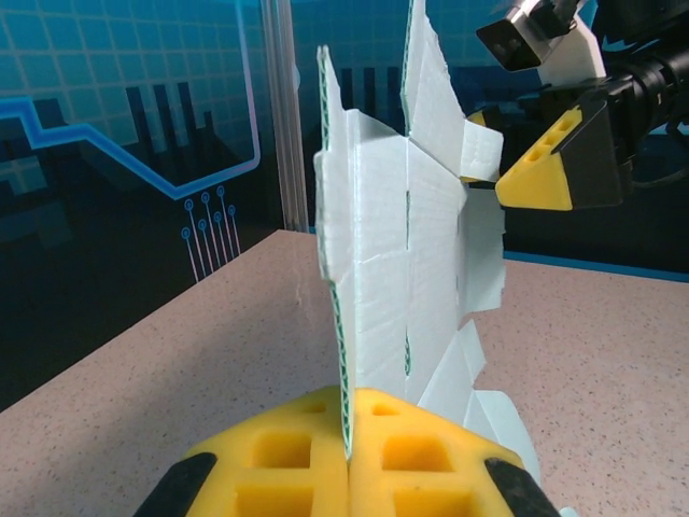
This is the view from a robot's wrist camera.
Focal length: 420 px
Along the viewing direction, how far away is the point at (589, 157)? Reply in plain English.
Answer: That's 22.7 cm.
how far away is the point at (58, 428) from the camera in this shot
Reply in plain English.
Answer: I'd say 40.7 cm.
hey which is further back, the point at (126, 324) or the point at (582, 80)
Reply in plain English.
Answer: Looks like the point at (126, 324).
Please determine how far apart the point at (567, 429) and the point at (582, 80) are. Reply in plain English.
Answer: Around 29.5 cm, point to point.
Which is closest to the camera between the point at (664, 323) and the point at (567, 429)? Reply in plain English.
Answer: Pretty sure it's the point at (567, 429).
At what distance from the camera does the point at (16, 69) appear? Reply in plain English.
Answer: 40.9 cm from the camera.
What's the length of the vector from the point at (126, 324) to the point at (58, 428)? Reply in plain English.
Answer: ~17.0 cm
